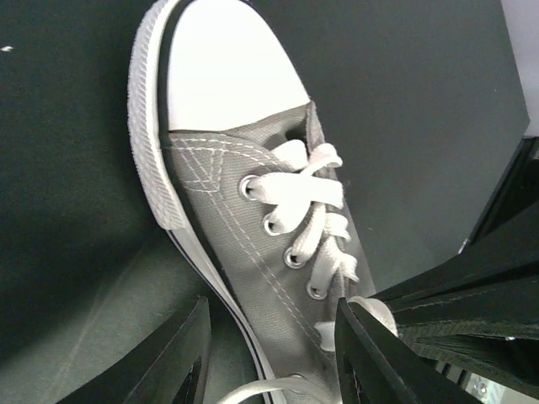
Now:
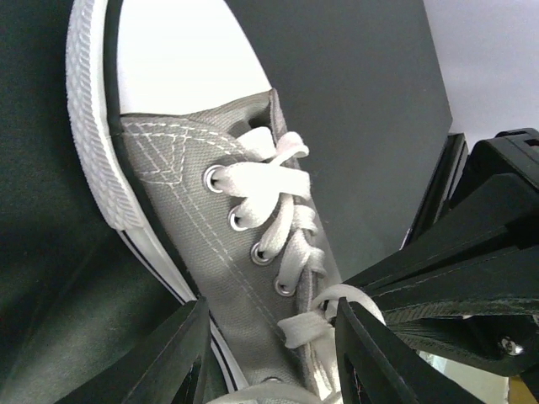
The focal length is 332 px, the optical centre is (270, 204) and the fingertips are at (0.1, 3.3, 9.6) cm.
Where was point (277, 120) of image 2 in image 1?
[312, 133]
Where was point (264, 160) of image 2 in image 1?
[296, 170]
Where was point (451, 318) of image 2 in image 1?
[492, 338]
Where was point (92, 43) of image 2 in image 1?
[148, 71]
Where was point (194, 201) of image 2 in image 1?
[230, 207]
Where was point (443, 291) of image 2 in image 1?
[476, 310]
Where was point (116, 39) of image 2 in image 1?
[167, 69]
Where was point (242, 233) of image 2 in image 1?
[276, 238]
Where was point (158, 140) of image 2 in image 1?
[199, 154]
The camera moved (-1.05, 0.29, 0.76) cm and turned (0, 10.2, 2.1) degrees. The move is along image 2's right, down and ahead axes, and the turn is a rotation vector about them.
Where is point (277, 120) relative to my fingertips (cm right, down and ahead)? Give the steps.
Match in image 1: (312, 133)
Lens distortion: small
With the camera's turn undone = (312, 133) rotated by (0, -10.2, -2.1) degrees = (250, 133)
Disparity in x = 250 − 277 = -27 px
Pixels from centre = 250 − 270 = -20 px
Depth = (focal length × move right − pixels from centre × move ahead) ÷ disparity = (332 × (-1.05) − (-20) × 0.76) ÷ (-27) = (-348.6 − (-15.2)) ÷ (-27) = -333.4 ÷ (-27) = 12.3 cm
Right of the camera = (x − centre x) × depth ÷ focal length = (277 − 270) × 12.3 ÷ 332 = 0.3 cm
Down from the camera = (y − centre y) × depth ÷ focal length = (120 − 204) × 12.3 ÷ 332 = -3.1 cm
From the fingertips = (right, down, depth) − fingertips = (0.3, -3.1, 12.3) − (0.1, 3.3, 9.6) = (0.2, -6.4, 2.7) cm
Between the fingers? no
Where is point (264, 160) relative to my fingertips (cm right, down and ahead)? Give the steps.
Match in image 1: (296, 170)
Lens distortion: small
With the camera's turn undone = (296, 170) rotated by (0, -10.2, -2.1) degrees = (235, 170)
Disparity in x = 235 − 264 = -29 px
Pixels from centre = 235 − 270 = -35 px
Depth = (focal length × move right − pixels from centre × move ahead) ÷ disparity = (332 × (-1.05) − (-35) × 0.76) ÷ (-29) = (-348.6 − (-26.6)) ÷ (-29) = -322 ÷ (-29) = 11.1 cm
Right of the camera = (x − centre x) × depth ÷ focal length = (264 − 270) × 11.1 ÷ 332 = -0.2 cm
Down from the camera = (y − centre y) × depth ÷ focal length = (160 − 204) × 11.1 ÷ 332 = -1.5 cm
From the fingertips = (right, down, depth) − fingertips = (-0.2, -1.5, 11.1) − (0.1, 3.3, 9.6) = (-0.3, -4.8, 1.5) cm
Between the fingers? no
